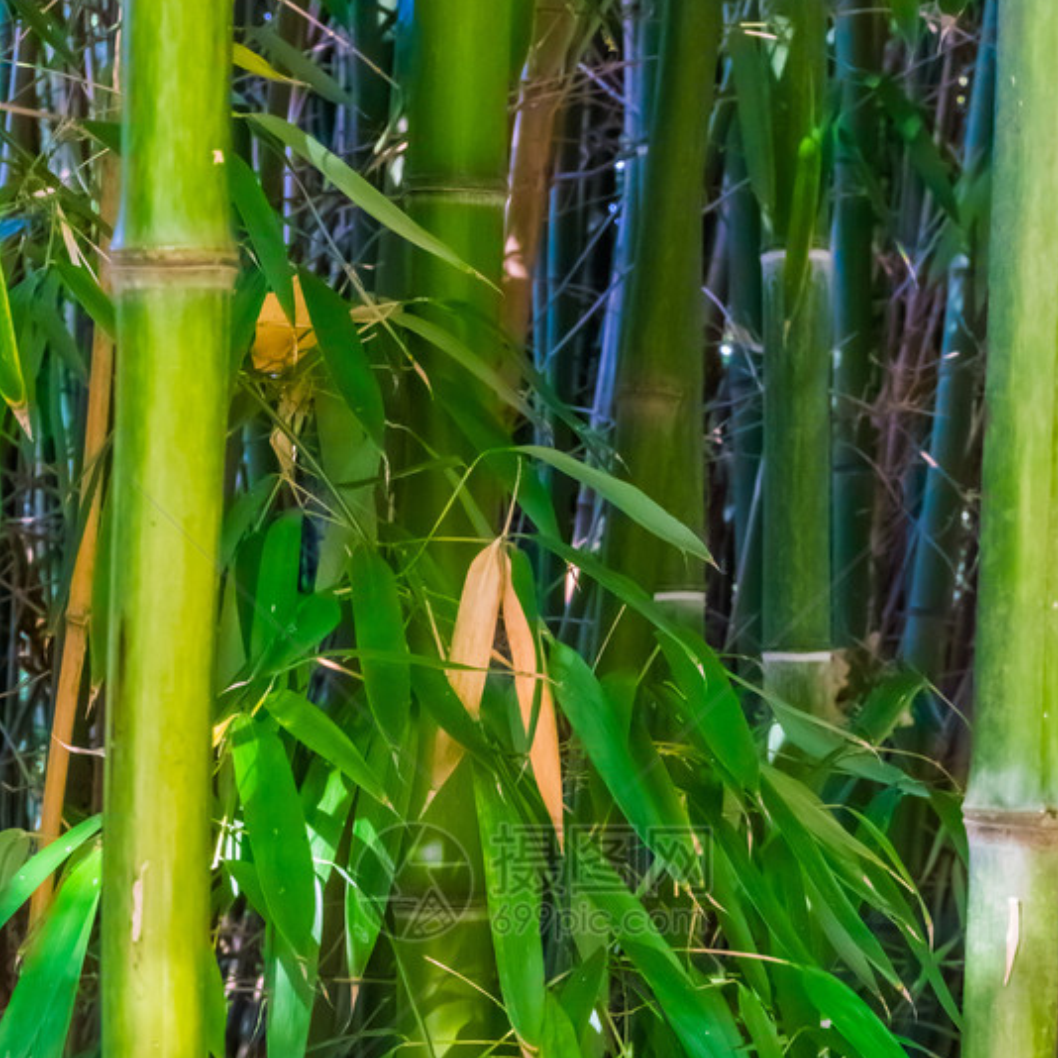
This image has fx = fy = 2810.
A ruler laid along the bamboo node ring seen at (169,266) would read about 0.05 metres.
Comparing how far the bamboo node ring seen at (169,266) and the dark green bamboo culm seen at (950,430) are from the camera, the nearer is the bamboo node ring.
